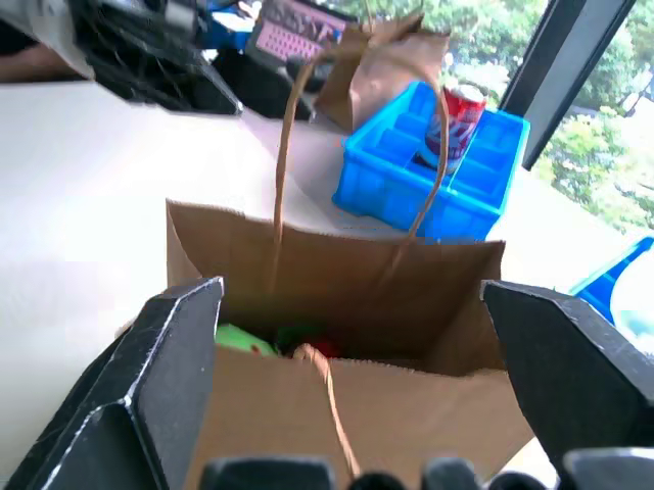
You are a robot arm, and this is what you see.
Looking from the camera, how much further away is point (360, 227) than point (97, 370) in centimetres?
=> It's 44.0 cm farther away.
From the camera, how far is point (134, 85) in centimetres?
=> About 17.6 cm from the camera.
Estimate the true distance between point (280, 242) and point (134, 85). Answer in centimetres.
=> I get 11.7 cm.
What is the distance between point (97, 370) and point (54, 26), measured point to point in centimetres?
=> It comes to 19.7 cm.
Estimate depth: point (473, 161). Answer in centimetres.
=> Roughly 62.8 cm.
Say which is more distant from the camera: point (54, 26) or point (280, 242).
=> It would be point (280, 242).
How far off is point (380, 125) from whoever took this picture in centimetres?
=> Somewhere near 57.9 cm.
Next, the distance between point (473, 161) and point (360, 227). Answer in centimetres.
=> Best guess: 25.2 cm.
